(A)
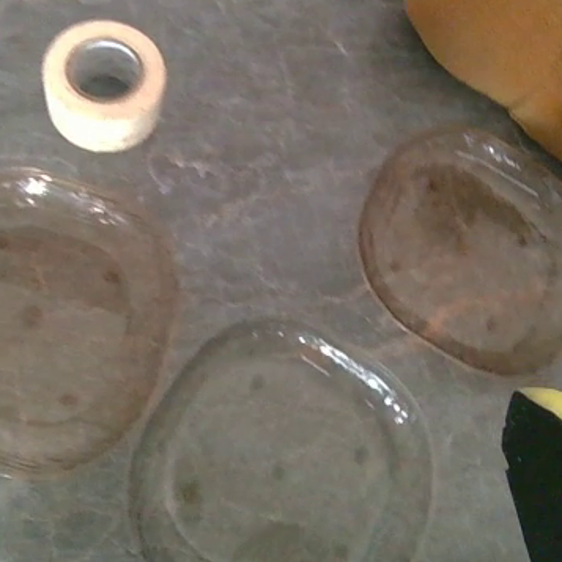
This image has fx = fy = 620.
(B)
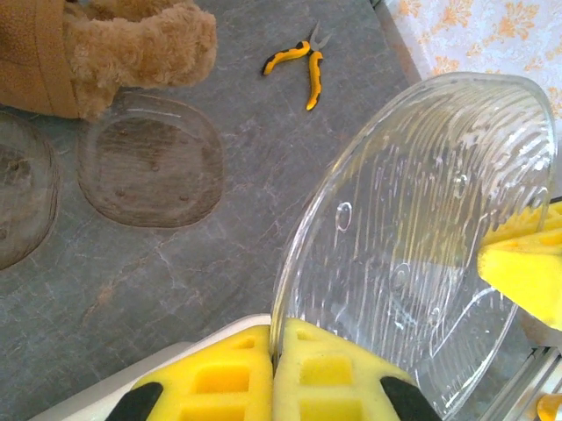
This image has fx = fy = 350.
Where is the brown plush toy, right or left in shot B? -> left
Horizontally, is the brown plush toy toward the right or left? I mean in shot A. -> right
